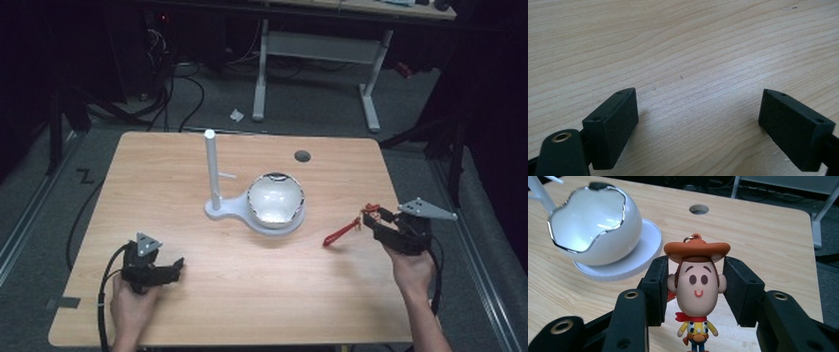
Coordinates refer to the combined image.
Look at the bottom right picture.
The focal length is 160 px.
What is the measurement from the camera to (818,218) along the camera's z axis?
1.305 metres

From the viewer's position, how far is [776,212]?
0.380 m

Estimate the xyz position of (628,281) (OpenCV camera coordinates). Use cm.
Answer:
(-9.0, 2.9, 26.3)

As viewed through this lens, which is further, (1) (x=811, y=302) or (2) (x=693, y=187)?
(2) (x=693, y=187)

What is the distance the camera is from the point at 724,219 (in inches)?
14.52

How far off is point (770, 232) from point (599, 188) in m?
0.323

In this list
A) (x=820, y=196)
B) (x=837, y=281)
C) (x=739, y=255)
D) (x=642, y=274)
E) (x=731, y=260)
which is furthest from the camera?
(x=820, y=196)

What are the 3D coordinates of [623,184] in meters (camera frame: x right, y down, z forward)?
(-0.195, -0.255, 0.513)

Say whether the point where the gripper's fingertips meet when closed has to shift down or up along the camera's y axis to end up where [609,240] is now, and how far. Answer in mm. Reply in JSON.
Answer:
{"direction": "up", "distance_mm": 37}

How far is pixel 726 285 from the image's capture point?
9.8cm

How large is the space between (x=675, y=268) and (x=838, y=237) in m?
1.628

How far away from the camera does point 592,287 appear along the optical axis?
25.9 cm

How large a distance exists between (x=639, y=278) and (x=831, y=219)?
6.181 feet

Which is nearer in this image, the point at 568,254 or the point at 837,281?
the point at 568,254

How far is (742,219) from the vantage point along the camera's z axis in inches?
14.35

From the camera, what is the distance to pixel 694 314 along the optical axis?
0.087 metres

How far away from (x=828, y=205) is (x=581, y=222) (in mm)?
1637

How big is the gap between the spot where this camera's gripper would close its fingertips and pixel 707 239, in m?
0.221

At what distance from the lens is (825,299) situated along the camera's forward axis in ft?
3.021

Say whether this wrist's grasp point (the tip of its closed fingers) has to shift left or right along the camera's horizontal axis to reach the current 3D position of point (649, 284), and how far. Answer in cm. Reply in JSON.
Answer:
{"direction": "left", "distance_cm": 2.4}

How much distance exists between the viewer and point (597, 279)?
10.35 inches

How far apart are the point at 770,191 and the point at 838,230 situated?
28.73 inches

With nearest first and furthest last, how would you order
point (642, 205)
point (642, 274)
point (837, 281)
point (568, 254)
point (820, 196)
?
point (568, 254)
point (642, 274)
point (642, 205)
point (837, 281)
point (820, 196)

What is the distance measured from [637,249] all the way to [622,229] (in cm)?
7.8

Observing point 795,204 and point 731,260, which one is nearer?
point 731,260

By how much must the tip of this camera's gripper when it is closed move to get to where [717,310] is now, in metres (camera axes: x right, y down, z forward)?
(0.039, 0.059, 0.113)

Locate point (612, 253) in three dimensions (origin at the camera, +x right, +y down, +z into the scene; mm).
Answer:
(-102, -15, 229)
